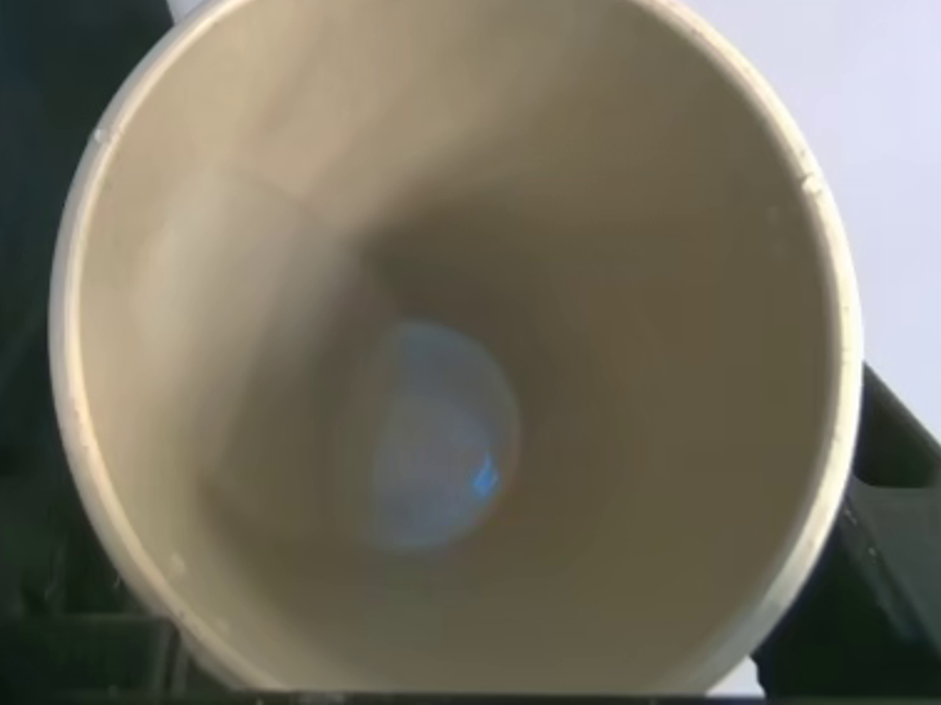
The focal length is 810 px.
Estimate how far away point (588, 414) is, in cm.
12.0
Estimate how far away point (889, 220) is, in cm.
28.8
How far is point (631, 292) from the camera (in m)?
0.108
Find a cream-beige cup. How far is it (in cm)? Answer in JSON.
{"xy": [454, 307], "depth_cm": 14.1}
